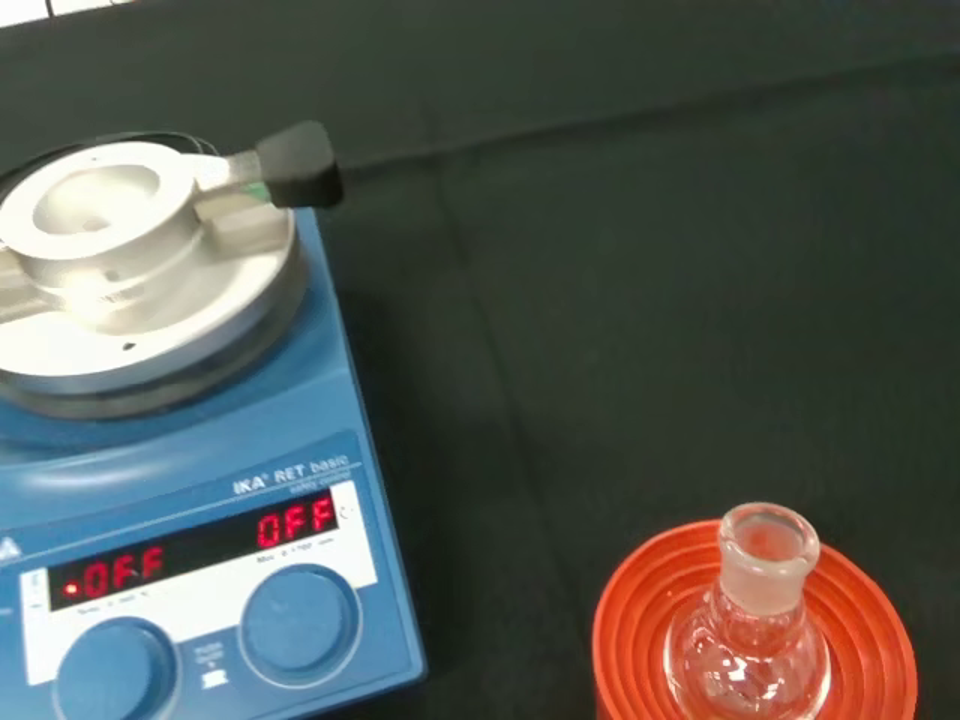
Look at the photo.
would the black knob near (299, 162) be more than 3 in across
no
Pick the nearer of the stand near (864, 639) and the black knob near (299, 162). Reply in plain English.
Of the stand near (864, 639) and the black knob near (299, 162), the one in front from the camera's view is the stand.
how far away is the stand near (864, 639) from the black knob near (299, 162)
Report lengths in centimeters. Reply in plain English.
The vector from the black knob near (299, 162) to the stand near (864, 639) has a length of 27.0 cm.
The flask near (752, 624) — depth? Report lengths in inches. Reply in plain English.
Along the camera's viewing axis, the flask near (752, 624) is 10.4 in out.
